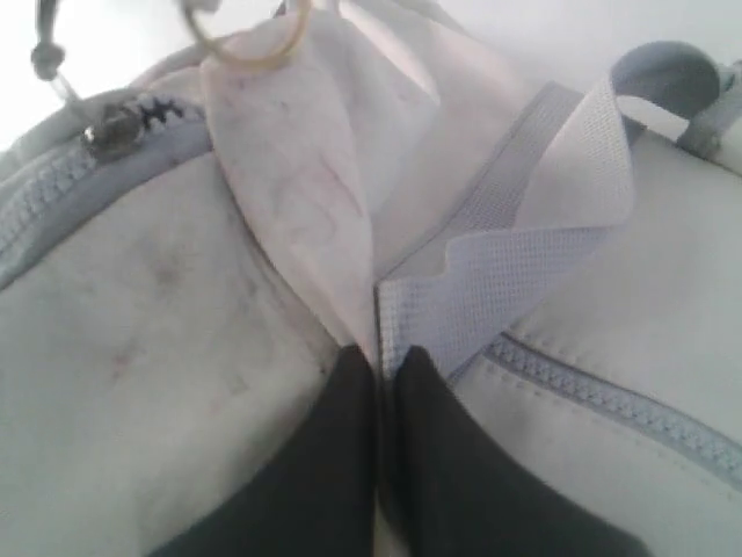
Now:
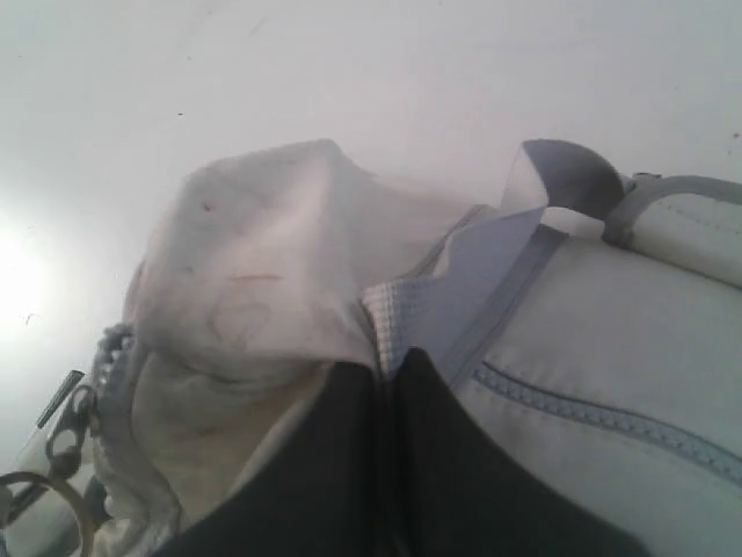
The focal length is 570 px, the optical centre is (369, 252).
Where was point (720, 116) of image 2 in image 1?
out of view
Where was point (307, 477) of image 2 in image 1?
on the gripper
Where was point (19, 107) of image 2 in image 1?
out of view
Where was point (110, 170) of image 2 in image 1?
out of view
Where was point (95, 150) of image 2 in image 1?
out of view
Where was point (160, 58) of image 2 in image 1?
out of view
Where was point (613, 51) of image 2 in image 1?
out of view
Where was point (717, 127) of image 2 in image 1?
out of view
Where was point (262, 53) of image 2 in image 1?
out of view
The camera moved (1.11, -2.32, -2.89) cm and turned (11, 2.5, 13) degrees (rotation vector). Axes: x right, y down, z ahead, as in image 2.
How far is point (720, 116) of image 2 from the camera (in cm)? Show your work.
Same point in image 1: out of view, so can't triangulate
Estimated depth ≈ 26.2 cm
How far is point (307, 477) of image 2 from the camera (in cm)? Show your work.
Same point in image 1: it moves with the camera, so can't triangulate
Estimated depth ≈ 7.3 cm
